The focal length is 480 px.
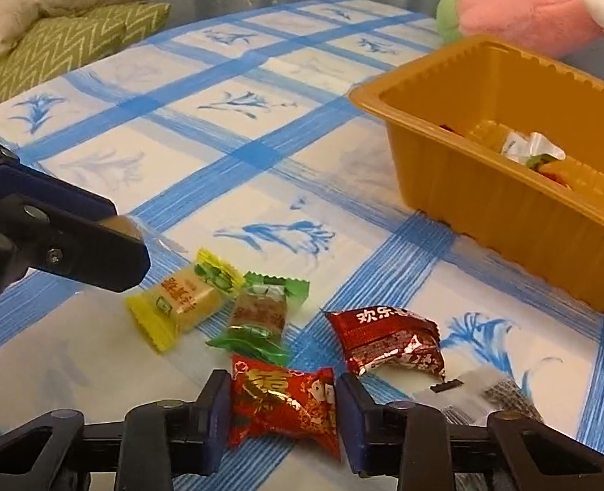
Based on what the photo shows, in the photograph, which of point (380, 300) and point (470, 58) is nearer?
point (380, 300)

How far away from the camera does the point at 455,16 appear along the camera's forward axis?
47.7 centimetres

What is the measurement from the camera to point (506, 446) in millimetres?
74

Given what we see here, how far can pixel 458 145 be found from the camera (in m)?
0.20

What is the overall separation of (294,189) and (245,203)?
3.1 cm

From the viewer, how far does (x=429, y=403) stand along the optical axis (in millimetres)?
158

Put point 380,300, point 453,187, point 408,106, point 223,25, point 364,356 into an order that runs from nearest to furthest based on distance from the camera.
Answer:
point 364,356, point 380,300, point 453,187, point 408,106, point 223,25

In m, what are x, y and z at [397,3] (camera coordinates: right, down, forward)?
(0.165, -0.412, 0.743)

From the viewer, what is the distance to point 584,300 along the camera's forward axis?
0.22 metres

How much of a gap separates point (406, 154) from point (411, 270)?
0.197ft

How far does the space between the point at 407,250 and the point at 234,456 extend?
0.449 ft

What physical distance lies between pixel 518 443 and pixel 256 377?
0.08 meters

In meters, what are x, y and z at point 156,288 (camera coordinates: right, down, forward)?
(-0.058, 0.017, 0.188)

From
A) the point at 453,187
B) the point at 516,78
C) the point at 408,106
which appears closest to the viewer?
the point at 453,187

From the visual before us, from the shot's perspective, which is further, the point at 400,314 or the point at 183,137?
the point at 183,137

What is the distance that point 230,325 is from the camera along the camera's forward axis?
0.578 feet

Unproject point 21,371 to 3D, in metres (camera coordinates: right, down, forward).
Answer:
(-0.110, 0.049, 0.162)

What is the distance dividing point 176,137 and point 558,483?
0.30 metres

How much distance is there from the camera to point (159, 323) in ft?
0.60

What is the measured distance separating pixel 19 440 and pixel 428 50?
1.845 ft

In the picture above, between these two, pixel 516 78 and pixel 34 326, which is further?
pixel 516 78

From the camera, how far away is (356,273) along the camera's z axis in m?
0.23

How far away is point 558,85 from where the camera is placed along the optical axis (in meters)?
0.33
